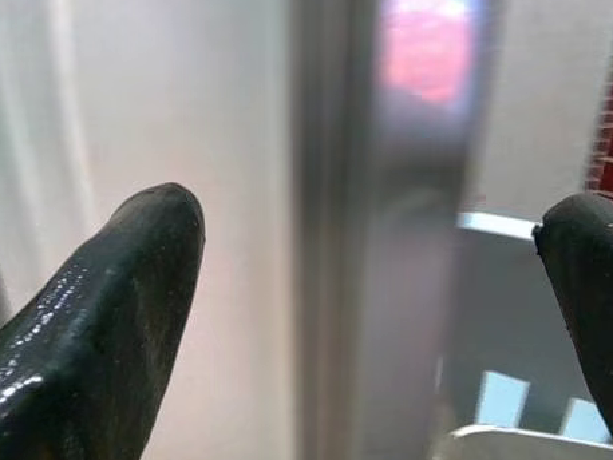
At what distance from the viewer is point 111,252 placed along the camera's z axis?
74mm

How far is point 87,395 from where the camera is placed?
0.062 metres

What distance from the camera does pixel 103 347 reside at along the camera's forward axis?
0.064 m

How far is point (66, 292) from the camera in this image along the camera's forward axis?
6.7 cm

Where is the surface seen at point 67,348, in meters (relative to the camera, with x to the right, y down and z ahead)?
(-0.025, 0.013, 0.060)

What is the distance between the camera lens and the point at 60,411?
2.31 inches

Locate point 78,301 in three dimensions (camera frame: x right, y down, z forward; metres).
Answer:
(-0.026, 0.008, 0.065)

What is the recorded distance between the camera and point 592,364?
83mm

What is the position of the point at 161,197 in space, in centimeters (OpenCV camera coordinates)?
(-2.5, -0.6, 9.4)

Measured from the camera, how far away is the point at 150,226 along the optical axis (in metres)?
0.081

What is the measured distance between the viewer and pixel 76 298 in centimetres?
6.5

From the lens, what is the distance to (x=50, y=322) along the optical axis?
6.2 centimetres
